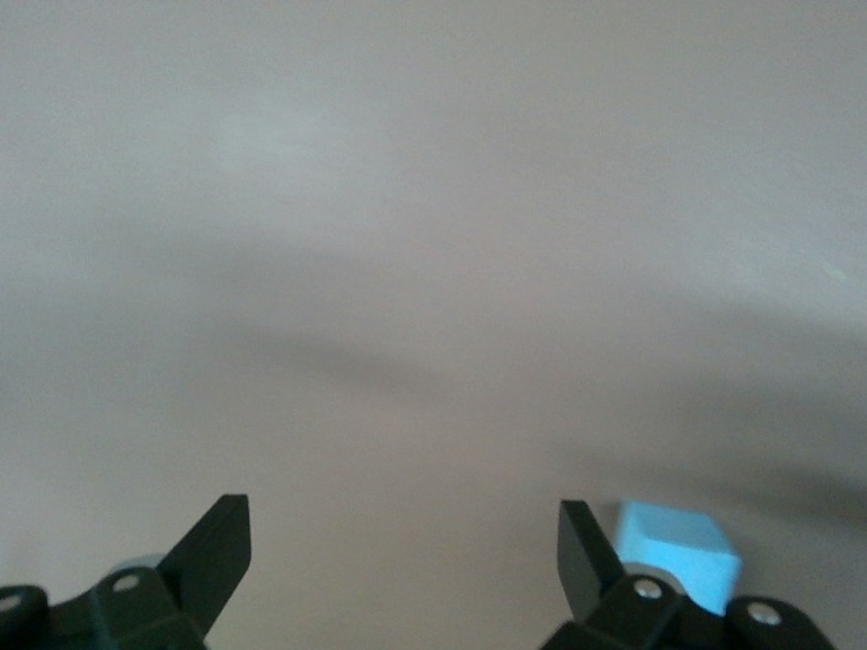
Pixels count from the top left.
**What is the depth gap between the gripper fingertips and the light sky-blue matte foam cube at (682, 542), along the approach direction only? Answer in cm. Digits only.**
17.0

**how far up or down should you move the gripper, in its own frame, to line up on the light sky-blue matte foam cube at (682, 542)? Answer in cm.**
down: 9.1

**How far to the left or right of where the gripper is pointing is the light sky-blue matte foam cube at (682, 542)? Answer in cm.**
right: 17.0

